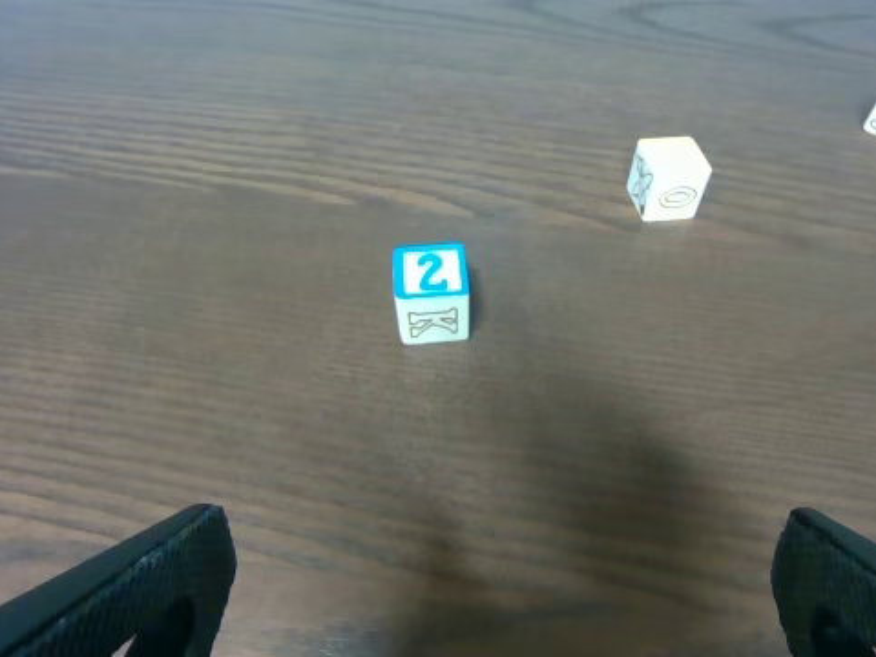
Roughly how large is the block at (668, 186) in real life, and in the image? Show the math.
Physical size ~ 4.1 cm
Opposite edges: (668, 137), (668, 219)
Size in the image = 219 - 137 = 82 px
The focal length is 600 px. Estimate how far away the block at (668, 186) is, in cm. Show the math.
Distance = focal length * physical size / size in the image = 600 * 4.1 / 82 = 30.0 cm
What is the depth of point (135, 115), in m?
0.35
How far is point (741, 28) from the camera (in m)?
0.45
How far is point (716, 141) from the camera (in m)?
0.36
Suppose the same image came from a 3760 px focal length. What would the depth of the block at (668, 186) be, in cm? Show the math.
Distance = focal length * physical size / size in the image = 3760 * 4.1 / 82 = 188.0 cm
